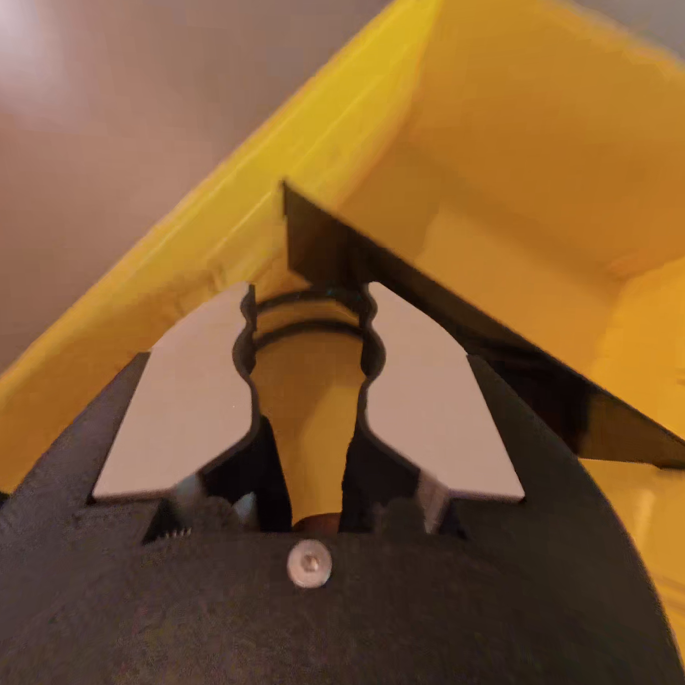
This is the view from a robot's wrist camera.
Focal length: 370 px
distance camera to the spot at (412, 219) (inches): 9.7
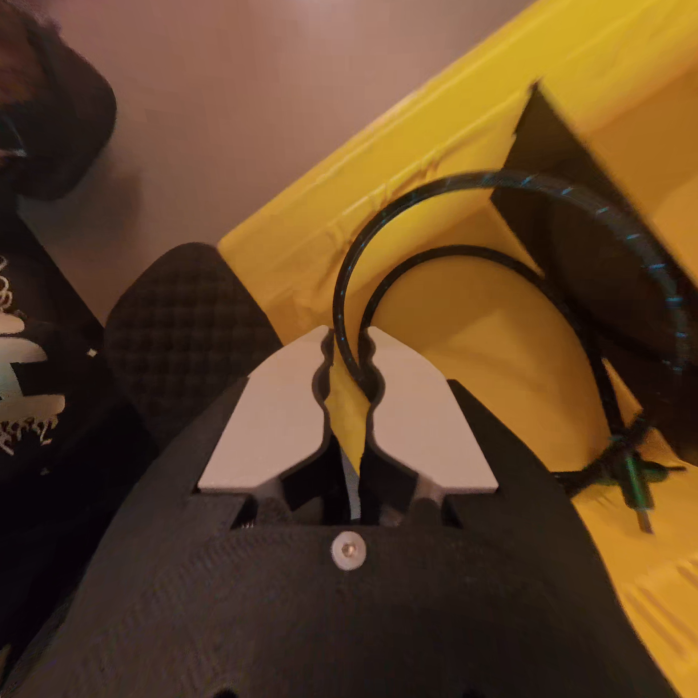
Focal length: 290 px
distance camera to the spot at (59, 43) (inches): 8.2
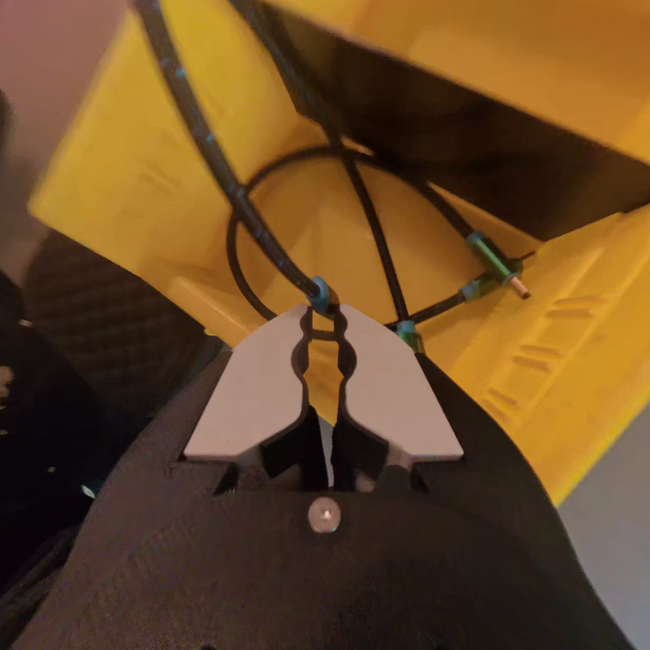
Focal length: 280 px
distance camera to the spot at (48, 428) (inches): 11.2
